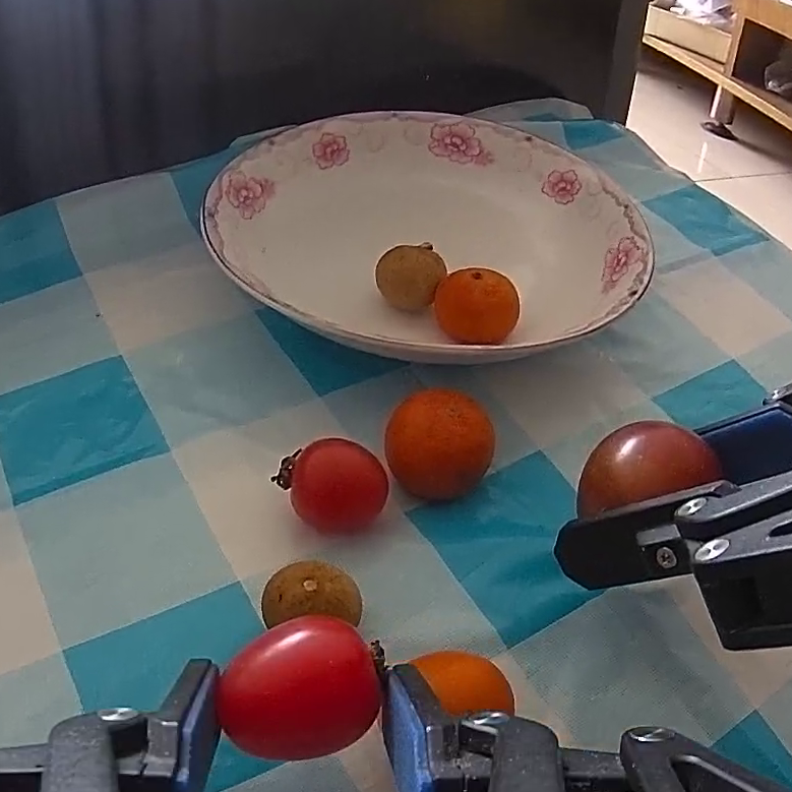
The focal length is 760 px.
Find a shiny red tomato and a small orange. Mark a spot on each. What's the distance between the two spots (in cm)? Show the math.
Shiny red tomato: pixel (297, 694), depth ≈ 13.7 cm
Small orange: pixel (478, 304), depth ≈ 26.0 cm
Offset across the image ≈ 12.4 cm
Depth offset = 26.0 - 13.7 = 12.3 cm
Distance = sqrt(offset across the image^2 + depth offset^2) = sqrt(12.4^2 + 12.3^2) = 17.5 cm
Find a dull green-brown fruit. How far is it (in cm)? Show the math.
Position in the image: (308, 585)
Edge pixels: (262, 594), (359, 593)
Span in pixels = sqrt((359 - 262)^2 + (594 - 593)^2) = 97 px
True span ≈ 2.5 cm
Depth = focal length * true span / span in pixels = 760 * 2.5 / 97 = 19.6 cm
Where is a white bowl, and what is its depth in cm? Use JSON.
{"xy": [303, 218], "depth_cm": 32.1}
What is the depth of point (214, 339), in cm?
29.0
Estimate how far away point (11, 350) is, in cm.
28.5
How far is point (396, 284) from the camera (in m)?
0.273
